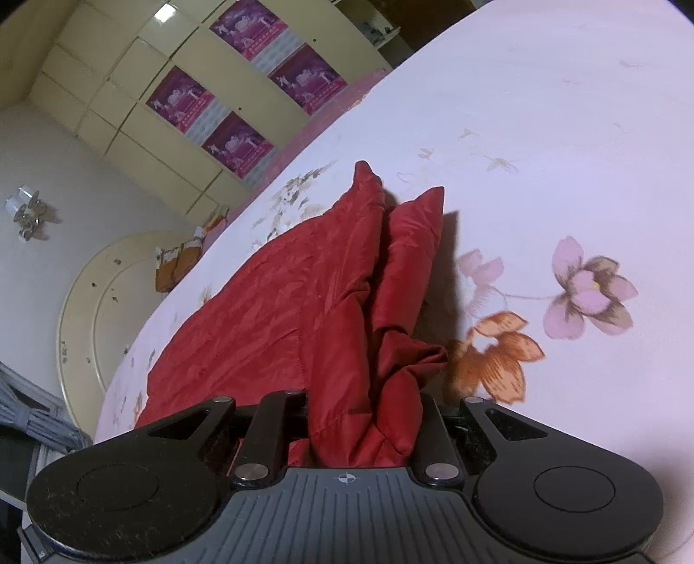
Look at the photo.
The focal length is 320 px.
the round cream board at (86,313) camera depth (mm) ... 1306
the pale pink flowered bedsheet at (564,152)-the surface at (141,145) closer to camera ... pale pink flowered bedsheet at (564,152)
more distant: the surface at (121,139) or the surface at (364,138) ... surface at (121,139)
